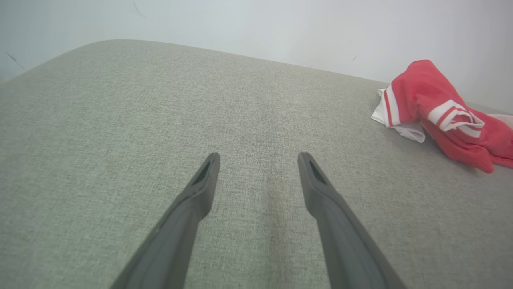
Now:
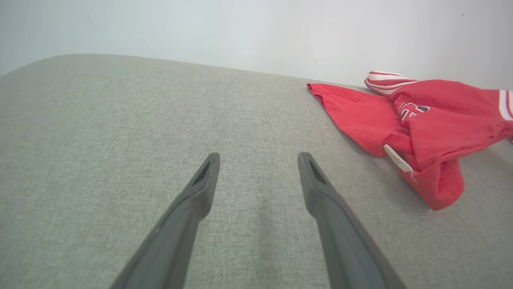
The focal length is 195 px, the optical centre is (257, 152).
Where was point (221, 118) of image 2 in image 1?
[269, 110]
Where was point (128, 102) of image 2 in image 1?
[178, 88]
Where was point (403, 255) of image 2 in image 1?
[464, 269]
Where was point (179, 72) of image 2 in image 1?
[223, 62]
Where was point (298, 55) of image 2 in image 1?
[338, 50]
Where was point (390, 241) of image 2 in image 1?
[451, 253]
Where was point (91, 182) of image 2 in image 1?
[149, 164]
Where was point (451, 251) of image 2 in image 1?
[512, 269]
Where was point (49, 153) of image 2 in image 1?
[107, 132]
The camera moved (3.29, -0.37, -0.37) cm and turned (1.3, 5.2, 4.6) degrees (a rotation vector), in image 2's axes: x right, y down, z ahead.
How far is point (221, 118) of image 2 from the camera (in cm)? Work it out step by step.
Same point in image 1: (269, 110)
Lens distortion: small
Without the rotation = (269, 110) rotated by (-1.3, -5.2, -4.6) degrees = (248, 115)
Shift in x = 248 - 221 = 27 px
Pixels from centre = 248 - 257 = -9 px
Depth = (focal length * move right - pixels from centre * move ahead) / shift = (195 * 3.29 - (-9) * (-0.37)) / 27 = (641.55 - 3.33) / 27 = 638.22 / 27 = 23.6 cm
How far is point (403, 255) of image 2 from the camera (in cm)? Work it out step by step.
Same point in image 1: (464, 269)
Lens distortion: too large to triangulate
Depth by eye ~ 15.4 cm
